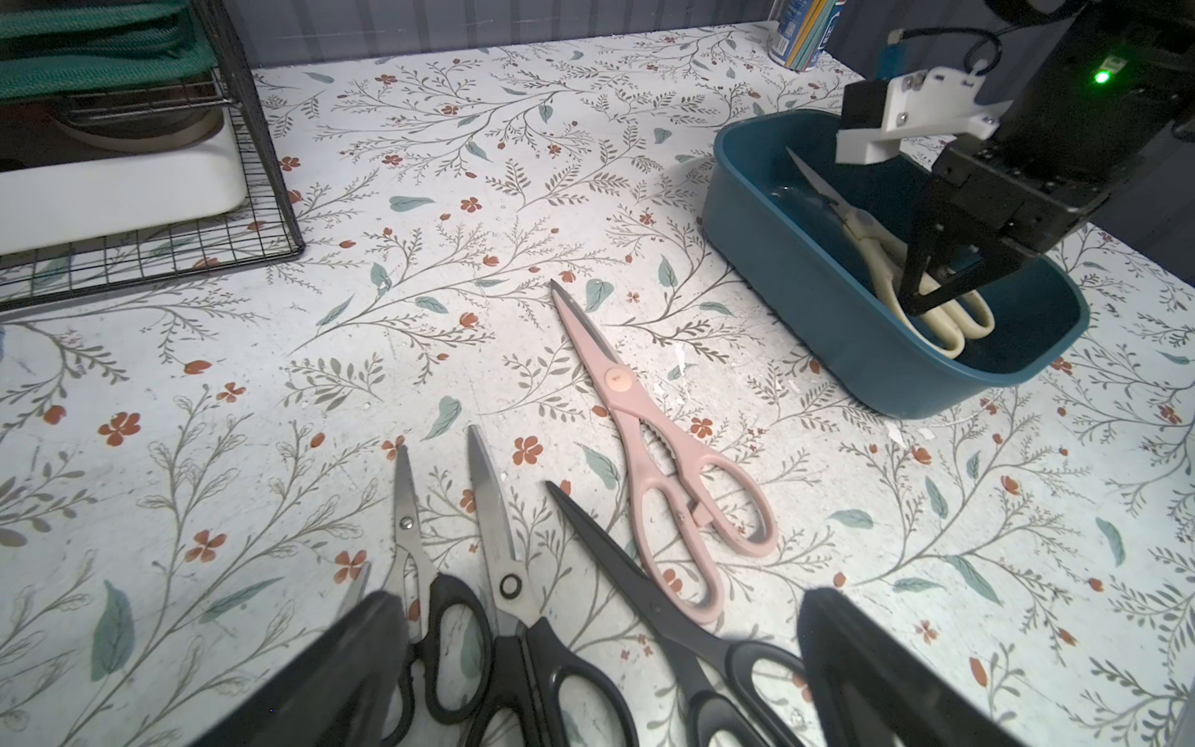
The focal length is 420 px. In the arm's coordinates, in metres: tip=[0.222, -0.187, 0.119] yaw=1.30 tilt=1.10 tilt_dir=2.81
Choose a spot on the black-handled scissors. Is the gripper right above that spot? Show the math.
Black-handled scissors: pixel (517, 621)
Spot straight below the gripper: (567, 650)
Gap right in the picture ≈ -0.023 m
Gap up in the picture ≈ 0.010 m
Picture right, in the arm's axes = (cos(yaw), sin(yaw)) = (cos(1.30), sin(1.30)) = (0.267, 0.964)
Picture up, in the arm's axes = (-sin(yaw), cos(yaw)) = (-0.964, 0.267)
Move = gap right × picture right + gap up × picture up = -0.023 × (0.267, 0.964) + 0.010 × (-0.964, 0.267) = (-0.016, -0.020) m
Goal = tip + move = (0.222, -0.187) + (-0.016, -0.020) = (0.206, -0.207) m
Distance to move = √((-0.016)² + (-0.020)²) = 0.026 m
Lined up (within 0.02 m)? 0.026 ≥ 0.02, so no
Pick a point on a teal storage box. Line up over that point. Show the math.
Teal storage box: pixel (775, 259)
Spot straight below the gripper: (567, 650)
Gap right in the picture ≈ 0.127 m
Gap up in the picture ≈ 0.205 m
Picture right, in the arm's axes = (cos(yaw), sin(yaw)) = (cos(1.30), sin(1.30)) = (0.267, 0.964)
Picture up, in the arm's axes = (-sin(yaw), cos(yaw)) = (-0.964, 0.267)
Move = gap right × picture right + gap up × picture up = 0.127 × (0.267, 0.964) + 0.205 × (-0.964, 0.267) = (-0.164, 0.177) m
Goal = tip + move = (0.222, -0.187) + (-0.164, 0.177) = (0.058, -0.010) m
Distance to move = √((-0.164)² + 0.177²) = 0.241 m
Already lined up (within 0.02 m)? 0.241 ≥ 0.02, so no
